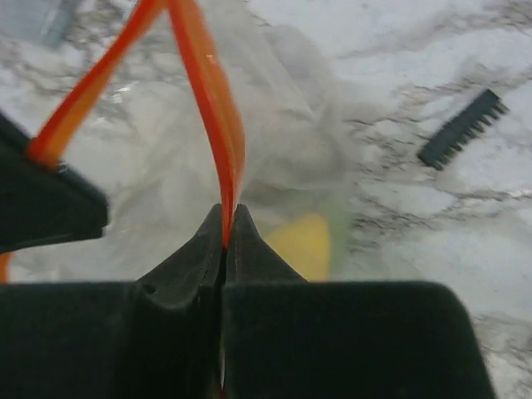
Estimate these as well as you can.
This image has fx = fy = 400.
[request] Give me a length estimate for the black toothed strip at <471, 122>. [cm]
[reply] 7.7 centimetres.
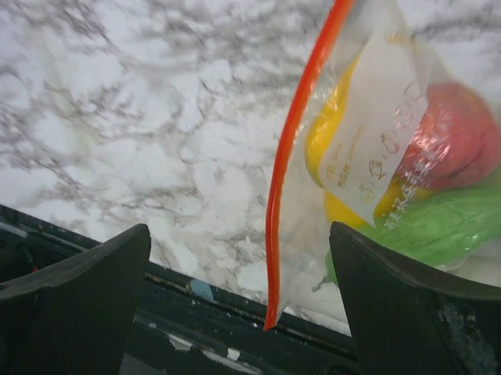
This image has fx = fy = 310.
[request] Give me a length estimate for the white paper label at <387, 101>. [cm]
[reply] 10.7 centimetres.
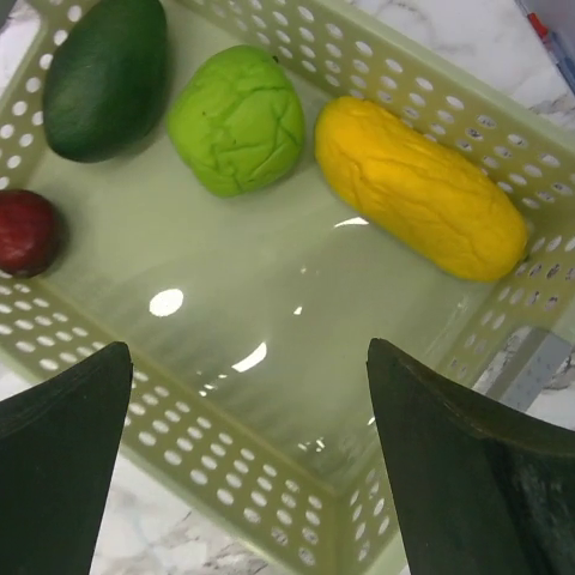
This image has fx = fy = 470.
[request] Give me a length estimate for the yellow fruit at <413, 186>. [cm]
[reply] 11.7 centimetres.
